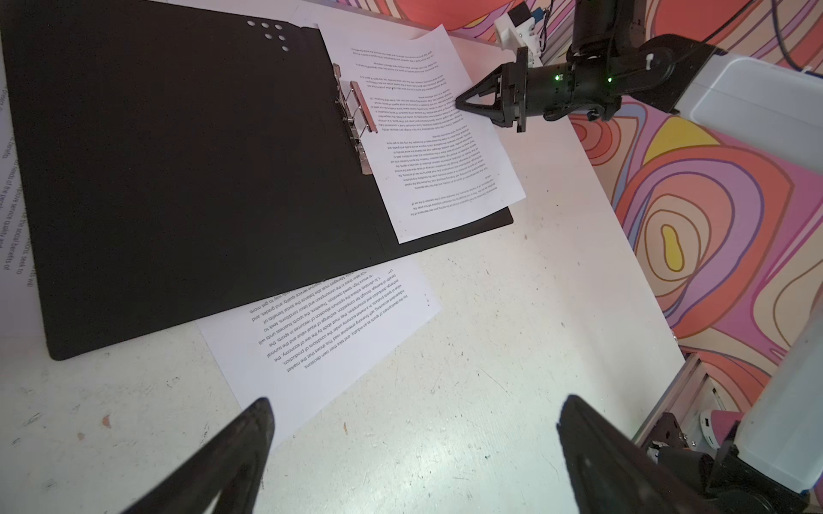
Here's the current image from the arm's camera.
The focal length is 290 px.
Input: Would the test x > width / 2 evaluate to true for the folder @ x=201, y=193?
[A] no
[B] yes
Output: A
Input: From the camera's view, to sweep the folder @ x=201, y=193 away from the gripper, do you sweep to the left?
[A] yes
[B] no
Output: A
